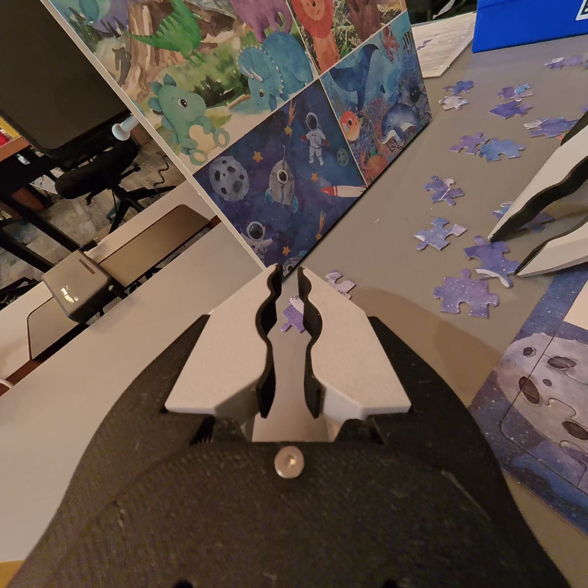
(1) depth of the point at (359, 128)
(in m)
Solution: Roughly 0.253 m from the viewpoint.
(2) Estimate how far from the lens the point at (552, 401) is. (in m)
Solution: 0.130 m from the camera.
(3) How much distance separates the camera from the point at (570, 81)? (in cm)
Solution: 28.1 cm, roughly.
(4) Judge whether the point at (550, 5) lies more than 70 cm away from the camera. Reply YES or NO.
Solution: NO
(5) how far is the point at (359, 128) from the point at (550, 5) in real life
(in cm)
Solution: Best guess: 35.0 cm.
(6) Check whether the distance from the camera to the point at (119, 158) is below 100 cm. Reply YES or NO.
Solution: NO
